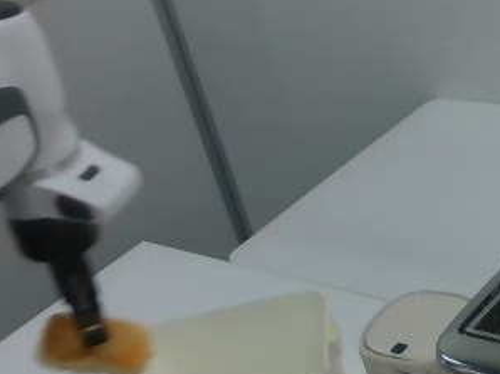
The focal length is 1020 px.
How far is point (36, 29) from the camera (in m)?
0.820
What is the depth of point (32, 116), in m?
0.819
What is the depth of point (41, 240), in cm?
91.0
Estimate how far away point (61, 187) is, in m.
0.862
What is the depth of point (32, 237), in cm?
90.8
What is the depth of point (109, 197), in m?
0.872
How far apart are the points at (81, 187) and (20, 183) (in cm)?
5.0
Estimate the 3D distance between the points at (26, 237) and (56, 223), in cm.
3.2
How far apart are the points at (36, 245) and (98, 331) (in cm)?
13.2
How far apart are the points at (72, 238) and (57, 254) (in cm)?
2.0
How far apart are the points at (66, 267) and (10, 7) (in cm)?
24.0
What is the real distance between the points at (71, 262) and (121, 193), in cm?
9.5
